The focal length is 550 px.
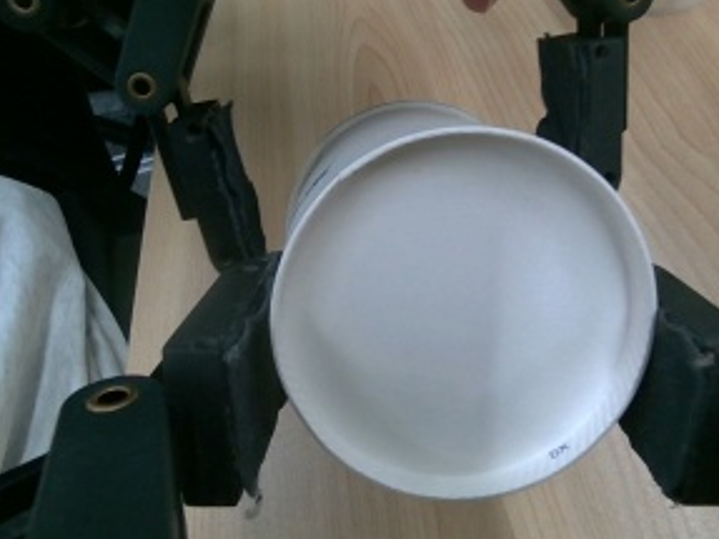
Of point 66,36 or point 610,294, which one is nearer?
point 610,294

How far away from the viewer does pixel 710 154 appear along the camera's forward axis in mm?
219

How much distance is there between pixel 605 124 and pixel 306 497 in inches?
5.84

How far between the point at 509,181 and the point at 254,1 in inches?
13.93

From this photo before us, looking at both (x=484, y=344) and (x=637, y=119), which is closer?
(x=484, y=344)

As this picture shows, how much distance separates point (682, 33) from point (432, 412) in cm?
27.3

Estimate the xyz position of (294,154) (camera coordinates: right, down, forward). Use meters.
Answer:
(-0.032, -0.059, 0.279)

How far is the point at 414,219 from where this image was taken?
7.6 cm

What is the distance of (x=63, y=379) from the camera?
0.746 feet

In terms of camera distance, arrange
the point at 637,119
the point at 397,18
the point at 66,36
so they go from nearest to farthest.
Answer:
the point at 66,36 → the point at 637,119 → the point at 397,18

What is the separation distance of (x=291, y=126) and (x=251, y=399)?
0.773ft

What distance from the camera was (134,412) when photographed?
2.61 inches

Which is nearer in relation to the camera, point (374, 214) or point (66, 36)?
point (374, 214)

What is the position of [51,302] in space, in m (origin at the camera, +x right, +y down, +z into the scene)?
(-0.130, 0.014, 0.239)

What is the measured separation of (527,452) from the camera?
3.15 inches

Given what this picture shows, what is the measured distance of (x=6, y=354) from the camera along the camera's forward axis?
0.21 meters

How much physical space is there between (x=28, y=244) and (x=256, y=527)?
15.3 cm

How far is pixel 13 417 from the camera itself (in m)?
0.21

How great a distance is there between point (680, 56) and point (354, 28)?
18.0 centimetres

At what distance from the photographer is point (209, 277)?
25.0 centimetres

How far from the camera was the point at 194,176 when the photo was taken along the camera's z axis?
0.376 ft

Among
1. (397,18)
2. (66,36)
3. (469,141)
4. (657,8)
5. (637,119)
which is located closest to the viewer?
(469,141)

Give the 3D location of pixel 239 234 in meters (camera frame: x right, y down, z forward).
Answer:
(-0.026, -0.008, 0.122)
